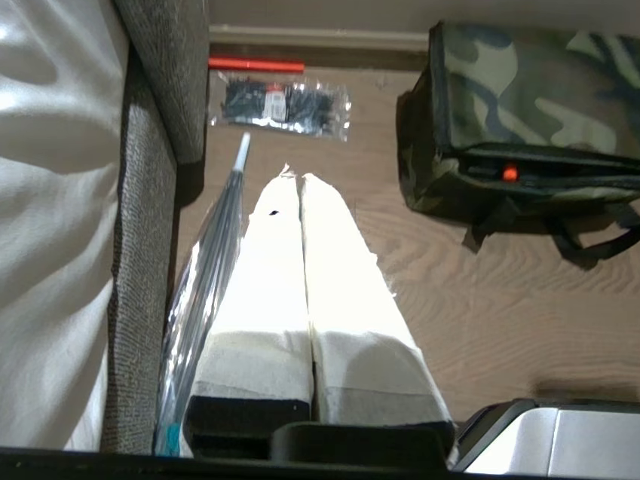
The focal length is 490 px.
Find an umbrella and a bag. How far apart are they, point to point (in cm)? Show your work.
Umbrella: at (208, 267), depth ≈ 69.6 cm
Bag: at (546, 119), depth ≈ 60.1 cm
Gap across the image ≈ 46.9 cm
Depth gap = 69.6 - 60.1 = 9.5 cm
Straight-line distance = sqrt(gap across the image^2 + depth gap^2) = sqrt(46.9^2 + 9.5^2) = 47.9 cm
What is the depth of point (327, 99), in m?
0.811
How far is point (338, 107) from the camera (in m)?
0.806
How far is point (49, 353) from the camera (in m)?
0.268
